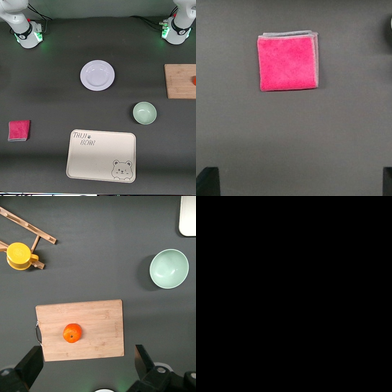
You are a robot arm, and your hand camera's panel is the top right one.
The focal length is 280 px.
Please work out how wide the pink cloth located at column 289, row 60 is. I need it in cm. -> 12.3 cm
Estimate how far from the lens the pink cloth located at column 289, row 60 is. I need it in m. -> 0.582 m
